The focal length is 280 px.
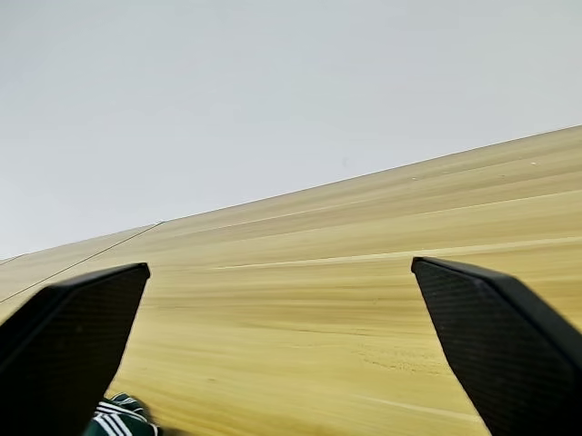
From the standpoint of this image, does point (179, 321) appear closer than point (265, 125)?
Yes

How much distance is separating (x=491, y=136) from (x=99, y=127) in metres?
0.956

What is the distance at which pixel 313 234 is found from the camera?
43.9 cm

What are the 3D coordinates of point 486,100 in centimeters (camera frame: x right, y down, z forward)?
(35.6, -24.6, 50.2)

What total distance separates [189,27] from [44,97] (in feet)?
1.673

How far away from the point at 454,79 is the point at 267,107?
0.368 metres

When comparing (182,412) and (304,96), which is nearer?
(182,412)

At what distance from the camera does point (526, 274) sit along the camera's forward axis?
22.6 cm

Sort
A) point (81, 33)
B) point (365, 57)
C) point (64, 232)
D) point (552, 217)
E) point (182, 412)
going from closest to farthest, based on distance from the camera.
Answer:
point (182, 412), point (552, 217), point (365, 57), point (81, 33), point (64, 232)

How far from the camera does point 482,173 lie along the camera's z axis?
438mm

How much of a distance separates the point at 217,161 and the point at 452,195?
55.6 cm

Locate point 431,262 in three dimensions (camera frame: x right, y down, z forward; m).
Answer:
(0.043, 0.008, 0.085)

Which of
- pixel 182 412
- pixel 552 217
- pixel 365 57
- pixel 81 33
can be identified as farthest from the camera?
pixel 81 33

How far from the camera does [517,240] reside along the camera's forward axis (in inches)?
10.55

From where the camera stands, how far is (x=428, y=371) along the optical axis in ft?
0.578

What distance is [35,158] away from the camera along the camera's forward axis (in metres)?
0.872

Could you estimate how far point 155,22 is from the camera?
1.986ft

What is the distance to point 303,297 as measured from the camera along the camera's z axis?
0.292 m

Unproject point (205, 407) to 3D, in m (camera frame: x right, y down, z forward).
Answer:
(-0.064, 0.130, 0.208)

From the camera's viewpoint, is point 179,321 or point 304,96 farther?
point 304,96

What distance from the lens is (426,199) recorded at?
1.375 ft

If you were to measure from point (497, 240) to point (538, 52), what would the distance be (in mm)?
413

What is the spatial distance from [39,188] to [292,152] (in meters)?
0.891
